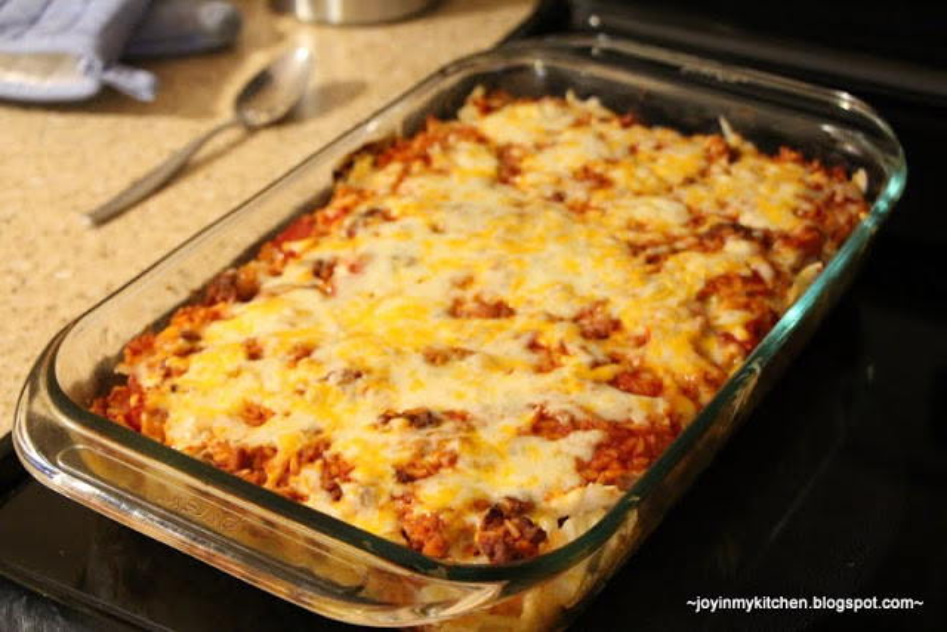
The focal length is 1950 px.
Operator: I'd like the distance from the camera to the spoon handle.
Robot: Approximately 39.1 inches
